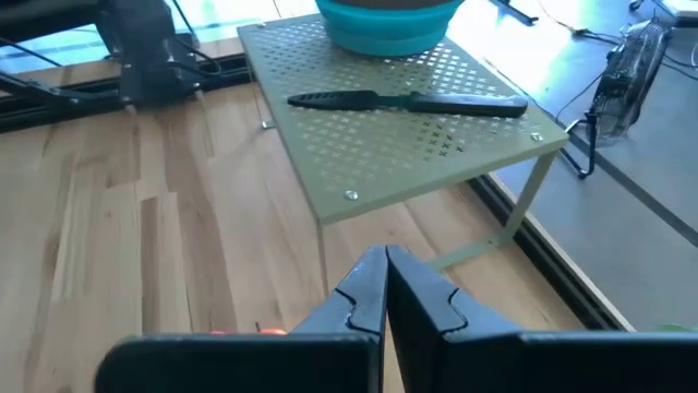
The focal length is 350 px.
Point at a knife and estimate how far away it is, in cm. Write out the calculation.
Location: (360, 99)
Endpoints: (289, 97), (526, 107)
Apparent size = √((526 - 289)² + (107 - 97)²) = 237 px
Actual size ≈ 21.5 cm
Distance from the camera = focal length · actual size / apparent size = 350 · 21.5 / 237 = 31.8 cm
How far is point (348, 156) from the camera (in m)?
0.288
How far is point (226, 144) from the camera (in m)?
0.521
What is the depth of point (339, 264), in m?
0.390
